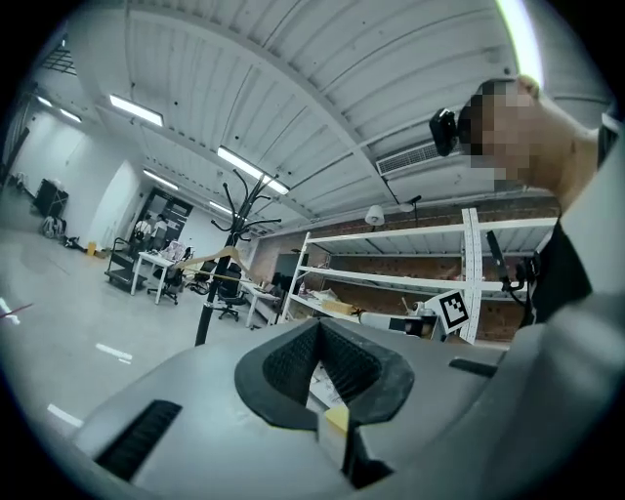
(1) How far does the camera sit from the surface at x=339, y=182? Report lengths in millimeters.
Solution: The camera is 2301 millimeters from the surface at x=339, y=182.
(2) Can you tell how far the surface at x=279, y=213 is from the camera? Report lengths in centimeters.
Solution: About 418.1 centimeters from the camera.
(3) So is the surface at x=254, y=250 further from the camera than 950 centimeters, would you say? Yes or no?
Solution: no
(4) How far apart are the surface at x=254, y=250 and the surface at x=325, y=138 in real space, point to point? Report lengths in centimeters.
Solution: I get 543.0 centimeters.
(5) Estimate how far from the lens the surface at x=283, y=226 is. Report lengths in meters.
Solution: It's roughly 5.040 meters from the lens.
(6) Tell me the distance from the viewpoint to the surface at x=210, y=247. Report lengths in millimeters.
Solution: That's 5031 millimeters.
